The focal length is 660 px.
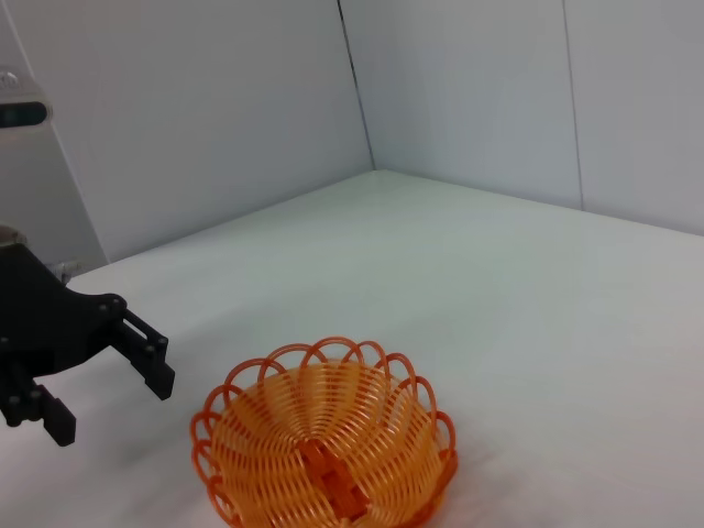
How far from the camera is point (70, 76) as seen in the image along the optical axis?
2.561 feet

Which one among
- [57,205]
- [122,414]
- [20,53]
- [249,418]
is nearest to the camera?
[249,418]

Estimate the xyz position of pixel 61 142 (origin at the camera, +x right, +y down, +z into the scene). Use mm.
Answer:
(-353, -146, 797)

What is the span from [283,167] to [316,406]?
0.572 m

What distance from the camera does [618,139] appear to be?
1.928 ft

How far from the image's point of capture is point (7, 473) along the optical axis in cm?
44.4

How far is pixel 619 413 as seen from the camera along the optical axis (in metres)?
0.361

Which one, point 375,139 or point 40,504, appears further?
point 375,139

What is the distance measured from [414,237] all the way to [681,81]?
0.912 ft

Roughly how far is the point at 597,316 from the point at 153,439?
12.21 inches

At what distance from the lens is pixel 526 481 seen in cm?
33.0

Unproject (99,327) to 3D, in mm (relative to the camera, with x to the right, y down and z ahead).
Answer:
(-154, 37, 398)

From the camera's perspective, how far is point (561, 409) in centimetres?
37.4

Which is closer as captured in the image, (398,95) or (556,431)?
(556,431)

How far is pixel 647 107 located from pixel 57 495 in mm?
518

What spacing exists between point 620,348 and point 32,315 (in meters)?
0.350

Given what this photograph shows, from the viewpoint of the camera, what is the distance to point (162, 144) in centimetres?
84.6

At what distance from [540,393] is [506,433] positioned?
41 millimetres

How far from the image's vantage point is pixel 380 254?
660 mm

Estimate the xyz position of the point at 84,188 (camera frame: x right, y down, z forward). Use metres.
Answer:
(-0.336, -0.094, 0.820)

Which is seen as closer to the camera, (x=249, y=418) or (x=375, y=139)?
(x=249, y=418)

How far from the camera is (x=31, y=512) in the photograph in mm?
399

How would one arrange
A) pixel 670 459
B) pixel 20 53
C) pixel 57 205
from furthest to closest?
pixel 57 205 → pixel 20 53 → pixel 670 459
